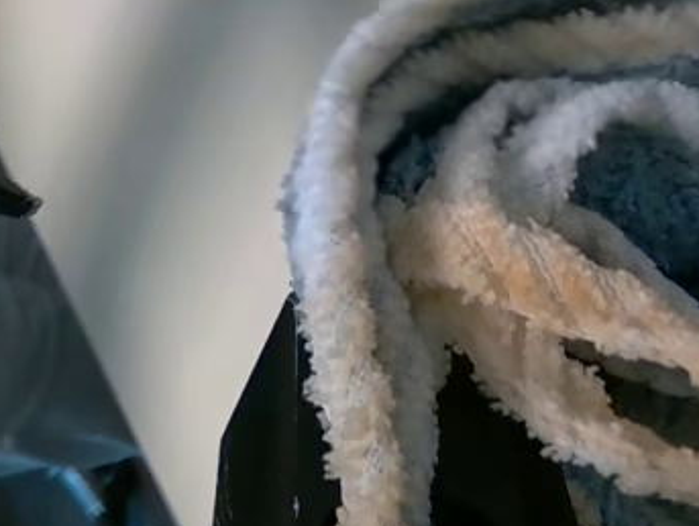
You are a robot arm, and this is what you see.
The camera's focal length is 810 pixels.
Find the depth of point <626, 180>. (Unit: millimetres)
98
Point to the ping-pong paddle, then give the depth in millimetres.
Not found
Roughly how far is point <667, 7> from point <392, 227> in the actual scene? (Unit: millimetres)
45
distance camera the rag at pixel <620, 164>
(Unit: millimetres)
97
